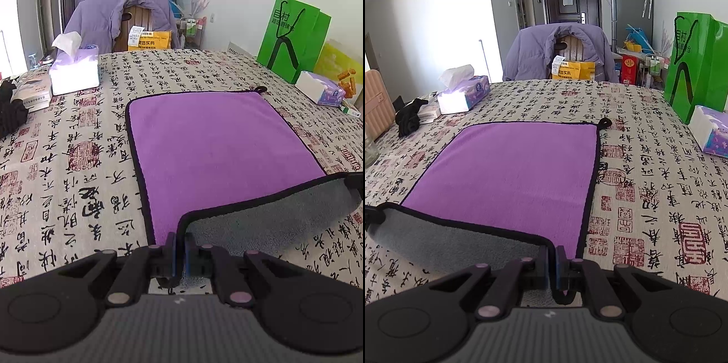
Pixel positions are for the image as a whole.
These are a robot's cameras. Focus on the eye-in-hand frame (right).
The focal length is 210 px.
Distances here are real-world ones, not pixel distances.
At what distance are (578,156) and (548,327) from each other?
27.9 cm

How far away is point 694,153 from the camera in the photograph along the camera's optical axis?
12.08 inches

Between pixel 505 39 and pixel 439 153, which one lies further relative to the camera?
pixel 505 39

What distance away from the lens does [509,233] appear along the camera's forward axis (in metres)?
0.166

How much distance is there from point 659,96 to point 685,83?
0.135 meters

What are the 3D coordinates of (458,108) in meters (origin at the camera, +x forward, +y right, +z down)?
(0.501, -0.236, -0.200)

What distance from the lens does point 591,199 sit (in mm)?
250

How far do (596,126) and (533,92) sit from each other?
0.853 ft

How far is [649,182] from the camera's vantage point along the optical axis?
0.267m

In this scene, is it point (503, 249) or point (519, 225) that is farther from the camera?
point (519, 225)

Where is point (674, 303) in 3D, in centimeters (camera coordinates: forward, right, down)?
(4.9, 4.2, 3.9)

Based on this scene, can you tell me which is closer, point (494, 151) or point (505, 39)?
point (494, 151)

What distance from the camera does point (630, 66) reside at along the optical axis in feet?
5.116

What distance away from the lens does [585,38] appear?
2.557ft

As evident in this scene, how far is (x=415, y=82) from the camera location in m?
2.887

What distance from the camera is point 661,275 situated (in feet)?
0.569

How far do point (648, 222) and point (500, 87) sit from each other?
1.961 ft

